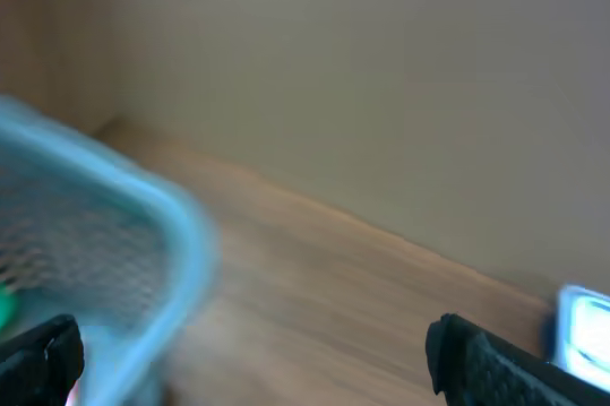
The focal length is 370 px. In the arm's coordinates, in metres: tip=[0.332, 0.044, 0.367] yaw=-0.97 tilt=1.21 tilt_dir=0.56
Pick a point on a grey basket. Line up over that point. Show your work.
Grey basket: at (34, 214)
Spot straight below the gripper: below the image
Offset right in the image ~ -0.191 m
Offset up in the image ~ 0.187 m
Image right, in the arm's axes = (cos(yaw), sin(yaw)) = (cos(-0.97), sin(-0.97)) = (0.565, -0.825)
Image up, in the arm's axes = (-sin(yaw), cos(yaw)) = (0.825, 0.565)
Move = offset right * image right + offset up * image up = -0.191 * (0.565, -0.825) + 0.187 * (0.825, 0.565) = (0.046, 0.263) m
Goal = tip + move = (0.332, 0.044) + (0.046, 0.263) = (0.378, 0.307) m
Length of the move = sqrt(0.046**2 + 0.263**2) = 0.267 m
Already lined up (within 0.02 m)? 0.267 >= 0.02, so no
